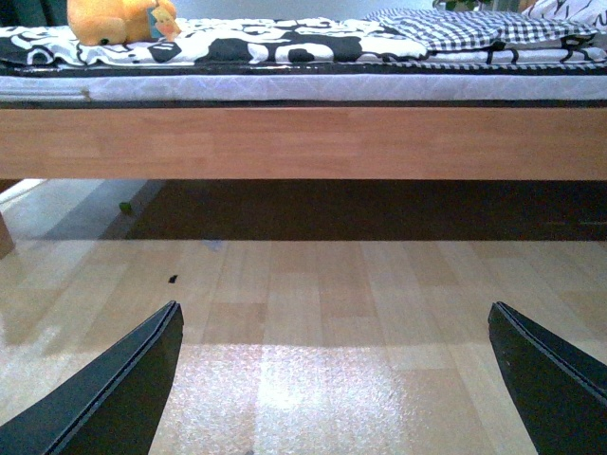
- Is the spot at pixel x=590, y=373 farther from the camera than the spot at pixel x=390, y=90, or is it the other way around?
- The spot at pixel x=390, y=90
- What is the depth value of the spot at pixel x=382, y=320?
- 87.3 centimeters
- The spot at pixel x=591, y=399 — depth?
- 7.0 centimeters
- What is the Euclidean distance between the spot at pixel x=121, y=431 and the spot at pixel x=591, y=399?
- 9.0 centimeters
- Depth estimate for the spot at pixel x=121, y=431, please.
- 7.4 centimeters
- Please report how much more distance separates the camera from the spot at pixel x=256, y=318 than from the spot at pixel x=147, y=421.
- 79.9 centimeters
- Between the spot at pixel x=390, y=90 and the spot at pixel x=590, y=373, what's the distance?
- 83.3 centimeters
